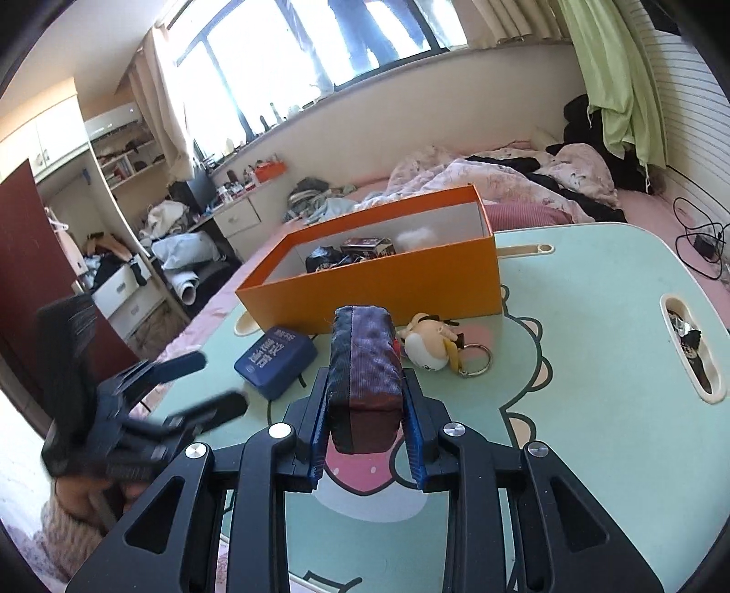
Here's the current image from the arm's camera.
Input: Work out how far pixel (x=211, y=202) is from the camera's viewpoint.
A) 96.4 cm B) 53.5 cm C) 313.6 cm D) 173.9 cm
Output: D
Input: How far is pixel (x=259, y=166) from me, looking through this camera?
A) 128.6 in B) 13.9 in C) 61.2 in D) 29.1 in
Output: C
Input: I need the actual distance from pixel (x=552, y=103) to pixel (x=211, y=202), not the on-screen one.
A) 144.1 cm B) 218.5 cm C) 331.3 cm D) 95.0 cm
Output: B
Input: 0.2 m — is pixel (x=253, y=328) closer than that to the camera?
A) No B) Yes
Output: A
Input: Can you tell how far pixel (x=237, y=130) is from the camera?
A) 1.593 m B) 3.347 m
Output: A
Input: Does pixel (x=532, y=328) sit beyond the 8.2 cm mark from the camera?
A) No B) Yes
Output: B
